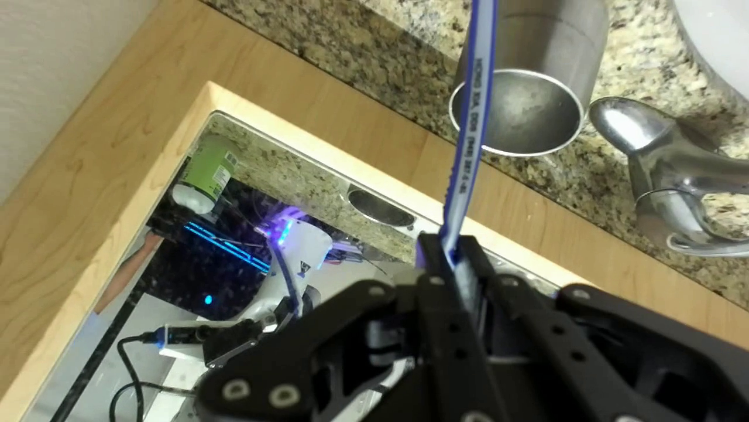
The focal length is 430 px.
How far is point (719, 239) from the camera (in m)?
0.296
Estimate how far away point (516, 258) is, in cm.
35.5
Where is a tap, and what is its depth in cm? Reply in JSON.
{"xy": [673, 164], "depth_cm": 33.7}
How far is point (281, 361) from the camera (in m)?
0.092
